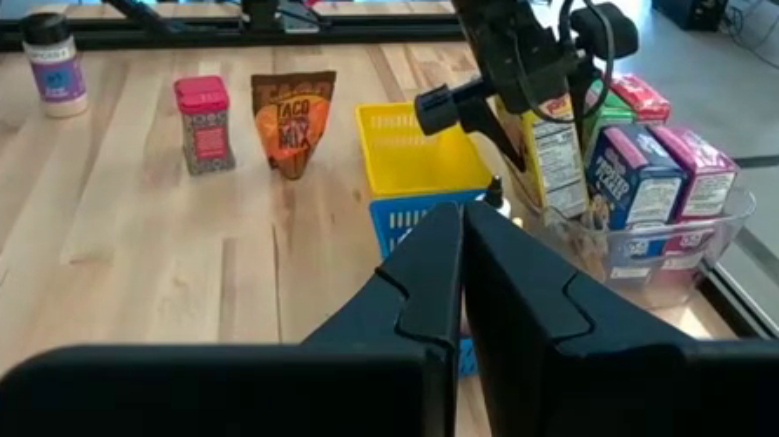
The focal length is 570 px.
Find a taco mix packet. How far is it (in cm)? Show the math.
Position in the image: (291, 96)
Edges: (257, 128), (326, 124)
Apparent size = sqrt((326 - 257)**2 + (128 - 124)**2) = 69 px
True size ~ 6.8 cm
Depth = focal length * true size / apparent size = 570 * 6.8 / 69 = 56.2 cm
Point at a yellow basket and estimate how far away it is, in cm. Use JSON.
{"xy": [419, 164], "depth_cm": 62.3}
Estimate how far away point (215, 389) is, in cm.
3.5
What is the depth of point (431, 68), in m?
0.828
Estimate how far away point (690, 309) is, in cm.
48.2
